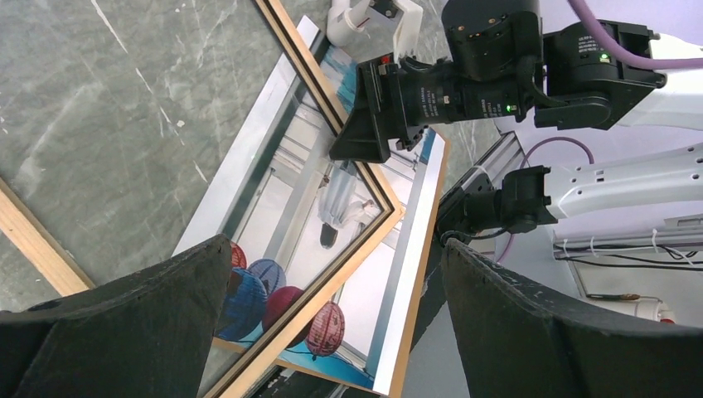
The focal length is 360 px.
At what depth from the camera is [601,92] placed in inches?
11.02

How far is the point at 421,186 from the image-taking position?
21.43 inches

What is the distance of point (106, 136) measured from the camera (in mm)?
305

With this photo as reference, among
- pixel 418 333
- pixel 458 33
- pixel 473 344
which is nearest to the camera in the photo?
pixel 473 344

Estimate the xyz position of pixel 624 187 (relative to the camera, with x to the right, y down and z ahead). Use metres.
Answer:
(0.332, -0.016, 0.428)

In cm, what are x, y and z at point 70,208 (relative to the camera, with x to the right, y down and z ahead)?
(-22.2, 0.6, 28.1)

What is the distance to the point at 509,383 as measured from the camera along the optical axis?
85 millimetres

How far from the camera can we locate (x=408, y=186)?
1.737 ft

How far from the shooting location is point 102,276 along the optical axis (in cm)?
28.6

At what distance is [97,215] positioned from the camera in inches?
11.44

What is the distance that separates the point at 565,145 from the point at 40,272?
846 mm

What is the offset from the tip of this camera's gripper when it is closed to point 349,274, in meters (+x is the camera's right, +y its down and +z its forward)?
(0.005, 0.068, 0.274)

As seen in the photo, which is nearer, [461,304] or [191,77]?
[461,304]

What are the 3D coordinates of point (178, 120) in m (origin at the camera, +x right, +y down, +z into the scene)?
(-0.167, -0.078, 0.345)

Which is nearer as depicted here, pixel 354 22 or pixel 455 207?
pixel 354 22

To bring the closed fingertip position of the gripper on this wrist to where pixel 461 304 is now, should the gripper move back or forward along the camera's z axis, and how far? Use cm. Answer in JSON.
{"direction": "back", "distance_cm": 2.8}

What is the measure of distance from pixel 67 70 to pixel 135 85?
0.049 metres

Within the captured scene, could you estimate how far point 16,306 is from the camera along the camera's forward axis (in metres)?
0.253

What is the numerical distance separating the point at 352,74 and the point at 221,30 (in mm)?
185

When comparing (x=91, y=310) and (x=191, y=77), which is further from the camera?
(x=191, y=77)

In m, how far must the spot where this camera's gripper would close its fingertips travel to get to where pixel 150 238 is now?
0.236

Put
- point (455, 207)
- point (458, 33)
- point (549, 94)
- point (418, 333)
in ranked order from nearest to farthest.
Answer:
1. point (458, 33)
2. point (549, 94)
3. point (418, 333)
4. point (455, 207)

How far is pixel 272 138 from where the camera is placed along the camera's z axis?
402 mm

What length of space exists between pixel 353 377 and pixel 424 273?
0.575ft

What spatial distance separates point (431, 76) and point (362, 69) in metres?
0.065

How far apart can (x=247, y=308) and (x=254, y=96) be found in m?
0.229

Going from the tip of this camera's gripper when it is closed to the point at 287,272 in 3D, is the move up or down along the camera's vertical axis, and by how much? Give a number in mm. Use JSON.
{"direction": "down", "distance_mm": 59}
